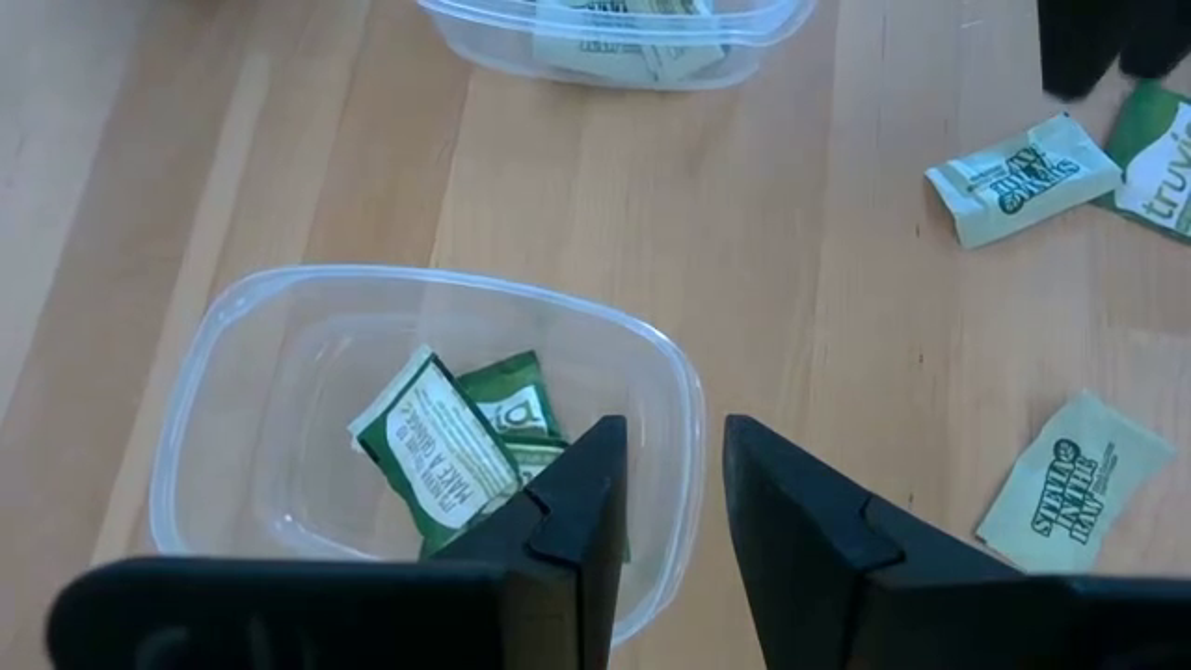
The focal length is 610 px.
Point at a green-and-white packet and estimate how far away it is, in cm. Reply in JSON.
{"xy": [432, 443], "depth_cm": 18.6}
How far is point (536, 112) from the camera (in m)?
0.231
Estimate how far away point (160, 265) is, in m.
0.223
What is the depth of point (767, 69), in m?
0.232
